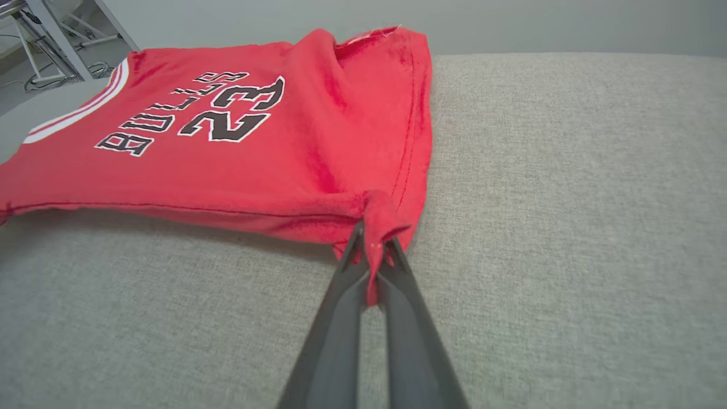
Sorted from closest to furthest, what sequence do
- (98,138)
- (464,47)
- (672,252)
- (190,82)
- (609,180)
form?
(672,252), (609,180), (98,138), (190,82), (464,47)

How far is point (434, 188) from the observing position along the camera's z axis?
0.556ft

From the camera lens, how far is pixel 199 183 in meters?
0.186

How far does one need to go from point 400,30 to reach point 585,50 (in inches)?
11.83

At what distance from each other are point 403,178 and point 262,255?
0.305 ft

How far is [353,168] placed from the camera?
0.170m

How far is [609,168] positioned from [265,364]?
21.7 centimetres

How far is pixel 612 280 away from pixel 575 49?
0.418 metres

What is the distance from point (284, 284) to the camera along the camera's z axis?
148mm

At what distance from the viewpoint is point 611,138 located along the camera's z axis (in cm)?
17.5

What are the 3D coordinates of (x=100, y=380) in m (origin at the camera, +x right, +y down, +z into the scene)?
(-0.135, 0.091, 0.136)

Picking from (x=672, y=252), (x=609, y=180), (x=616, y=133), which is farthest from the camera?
(x=616, y=133)

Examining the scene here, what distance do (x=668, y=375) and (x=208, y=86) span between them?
0.389 m

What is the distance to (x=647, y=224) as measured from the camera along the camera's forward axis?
138 mm

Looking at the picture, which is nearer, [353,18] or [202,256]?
[202,256]

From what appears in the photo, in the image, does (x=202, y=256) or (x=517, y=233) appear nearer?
(x=517, y=233)

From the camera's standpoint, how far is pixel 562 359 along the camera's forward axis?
0.369 ft

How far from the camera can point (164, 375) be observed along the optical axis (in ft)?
0.435

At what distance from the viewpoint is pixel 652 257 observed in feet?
0.424

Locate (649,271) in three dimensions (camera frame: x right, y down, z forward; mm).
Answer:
(135, 32, 126)

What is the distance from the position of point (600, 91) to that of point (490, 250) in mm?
172

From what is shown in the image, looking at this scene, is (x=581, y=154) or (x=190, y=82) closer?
(x=581, y=154)

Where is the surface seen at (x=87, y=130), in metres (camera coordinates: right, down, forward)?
(-0.269, -0.071, 0.261)
